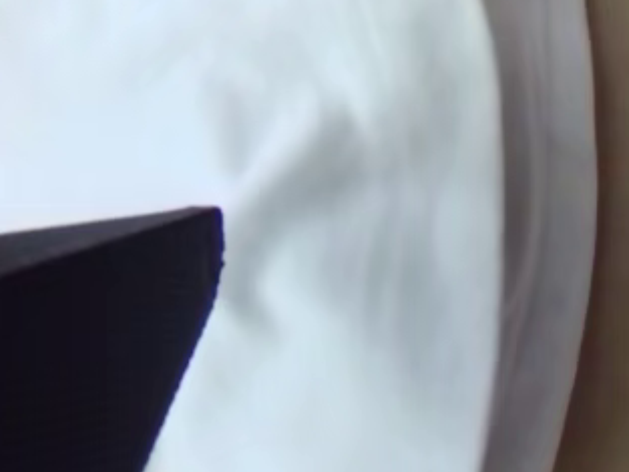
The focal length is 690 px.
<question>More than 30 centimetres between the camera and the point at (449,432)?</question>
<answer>nope</answer>
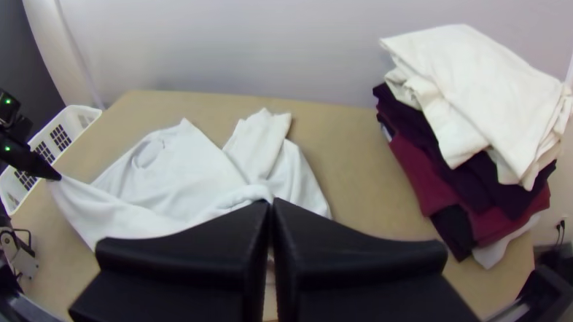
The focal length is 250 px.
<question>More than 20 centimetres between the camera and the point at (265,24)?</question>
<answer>yep</answer>
